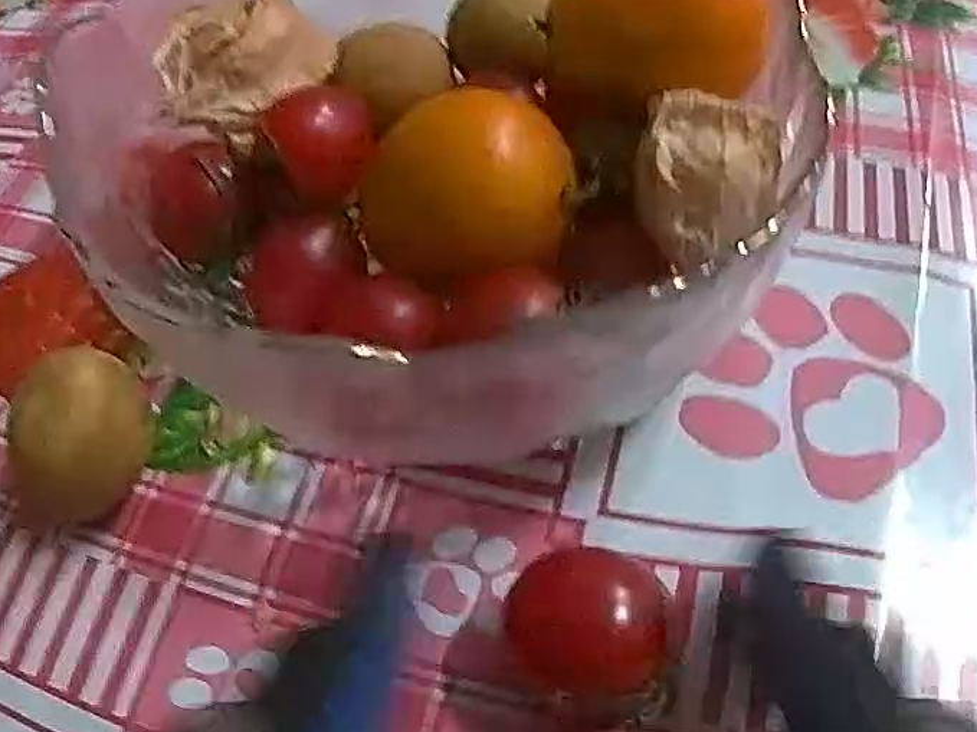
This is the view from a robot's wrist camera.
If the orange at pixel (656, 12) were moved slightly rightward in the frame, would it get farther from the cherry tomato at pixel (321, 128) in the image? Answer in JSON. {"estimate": "yes"}
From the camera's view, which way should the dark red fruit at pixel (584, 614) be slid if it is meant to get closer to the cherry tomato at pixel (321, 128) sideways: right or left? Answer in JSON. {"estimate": "left"}
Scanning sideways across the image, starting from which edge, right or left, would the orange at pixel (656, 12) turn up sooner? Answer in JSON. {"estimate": "right"}
